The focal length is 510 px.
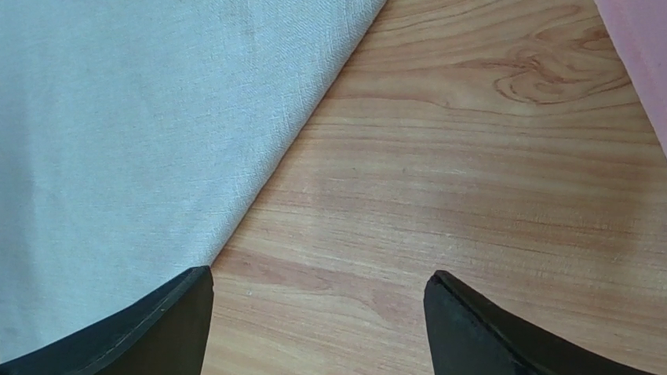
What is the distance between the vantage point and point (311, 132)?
24.1 centimetres

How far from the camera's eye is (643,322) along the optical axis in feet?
0.578

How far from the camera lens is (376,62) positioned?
0.724 ft

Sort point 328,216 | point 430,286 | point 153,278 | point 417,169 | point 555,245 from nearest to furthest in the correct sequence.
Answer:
point 430,286
point 555,245
point 417,169
point 328,216
point 153,278

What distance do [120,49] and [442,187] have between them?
0.211 meters

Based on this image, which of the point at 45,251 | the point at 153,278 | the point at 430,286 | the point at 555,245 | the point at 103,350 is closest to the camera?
the point at 103,350

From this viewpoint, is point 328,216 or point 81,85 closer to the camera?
point 328,216

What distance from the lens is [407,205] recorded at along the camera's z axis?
218mm

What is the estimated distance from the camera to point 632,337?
178 mm

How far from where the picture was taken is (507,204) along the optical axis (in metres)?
0.197

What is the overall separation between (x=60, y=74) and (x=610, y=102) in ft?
1.053

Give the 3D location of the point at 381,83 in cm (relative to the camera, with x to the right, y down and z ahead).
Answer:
(2.0, -4.4, 22.0)

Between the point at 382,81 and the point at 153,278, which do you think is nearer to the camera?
the point at 382,81

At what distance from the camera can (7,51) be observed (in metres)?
0.366

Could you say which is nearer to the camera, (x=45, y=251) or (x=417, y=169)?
(x=417, y=169)

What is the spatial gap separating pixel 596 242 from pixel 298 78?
0.464 feet

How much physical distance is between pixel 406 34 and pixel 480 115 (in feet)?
0.150

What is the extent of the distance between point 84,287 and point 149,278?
7.3 centimetres

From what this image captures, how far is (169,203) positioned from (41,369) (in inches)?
8.82

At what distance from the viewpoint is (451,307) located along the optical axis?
0.383 ft

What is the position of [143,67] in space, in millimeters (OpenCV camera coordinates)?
(-109, -69, 292)

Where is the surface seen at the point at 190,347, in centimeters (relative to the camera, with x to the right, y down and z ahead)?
(-3.6, 4.1, 12.4)

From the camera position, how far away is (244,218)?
266mm
